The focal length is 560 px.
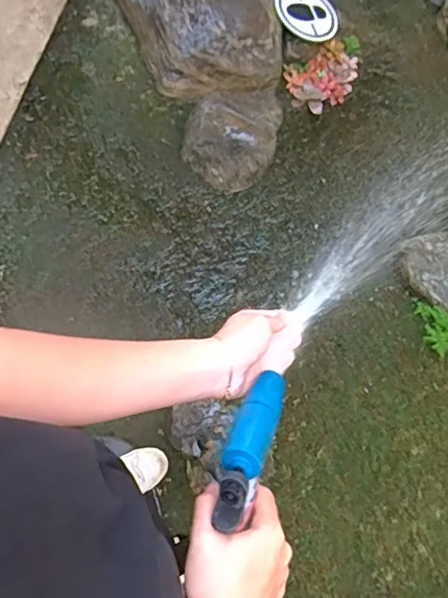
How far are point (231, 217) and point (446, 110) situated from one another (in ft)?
2.037

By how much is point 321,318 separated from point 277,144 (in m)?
0.455

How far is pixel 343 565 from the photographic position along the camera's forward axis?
105.1cm

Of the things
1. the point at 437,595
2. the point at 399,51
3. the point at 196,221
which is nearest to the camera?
the point at 437,595

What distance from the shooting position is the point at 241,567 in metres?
0.370

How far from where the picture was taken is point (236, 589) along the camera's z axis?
36.4cm

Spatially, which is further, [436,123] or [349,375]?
[436,123]

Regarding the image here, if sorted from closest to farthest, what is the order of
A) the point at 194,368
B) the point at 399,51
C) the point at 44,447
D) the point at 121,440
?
1. the point at 44,447
2. the point at 194,368
3. the point at 121,440
4. the point at 399,51

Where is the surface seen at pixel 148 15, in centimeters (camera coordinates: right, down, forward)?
(-18.6, -69.5, 136.7)

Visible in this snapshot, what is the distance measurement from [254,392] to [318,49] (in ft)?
4.011

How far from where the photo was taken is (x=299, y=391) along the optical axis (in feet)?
3.908

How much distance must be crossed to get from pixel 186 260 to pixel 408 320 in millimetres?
519

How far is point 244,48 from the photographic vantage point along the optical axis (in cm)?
135.3

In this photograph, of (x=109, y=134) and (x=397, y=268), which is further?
(x=109, y=134)

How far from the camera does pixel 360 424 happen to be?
45.25 inches

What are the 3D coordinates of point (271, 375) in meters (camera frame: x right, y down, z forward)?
(0.041, 0.066, 0.477)

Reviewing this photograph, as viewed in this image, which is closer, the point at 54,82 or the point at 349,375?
the point at 349,375

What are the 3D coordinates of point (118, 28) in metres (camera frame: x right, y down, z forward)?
(-0.284, -0.729, 1.503)

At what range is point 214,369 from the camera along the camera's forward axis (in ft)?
1.451

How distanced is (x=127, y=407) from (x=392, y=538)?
0.827m

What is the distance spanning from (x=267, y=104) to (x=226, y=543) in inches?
46.85

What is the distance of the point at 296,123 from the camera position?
4.595ft

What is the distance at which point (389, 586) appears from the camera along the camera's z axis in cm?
100.9
